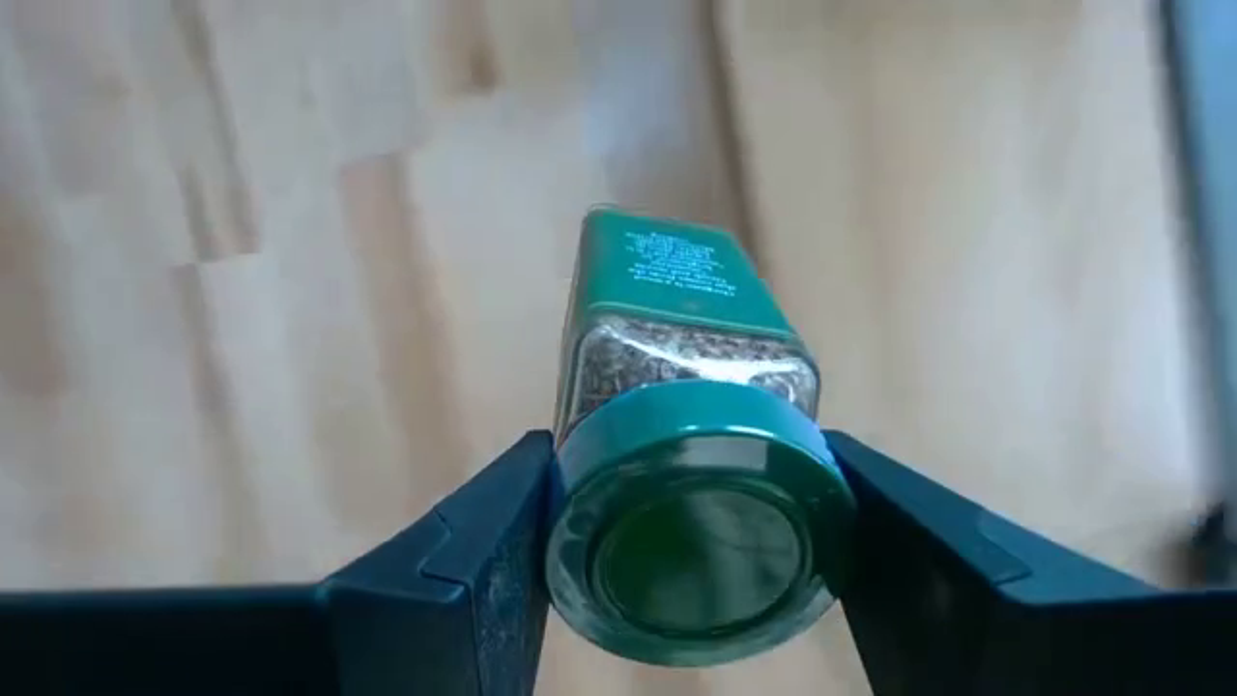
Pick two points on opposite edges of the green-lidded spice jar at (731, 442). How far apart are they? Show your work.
Real size ≈ 3.9 cm
Edges: (555, 431), (828, 449)
Size in the image = √((828 - 555)² + (449 - 431)²) = 274 px
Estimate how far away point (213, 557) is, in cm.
30.9
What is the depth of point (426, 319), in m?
0.31
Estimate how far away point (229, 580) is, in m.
0.31
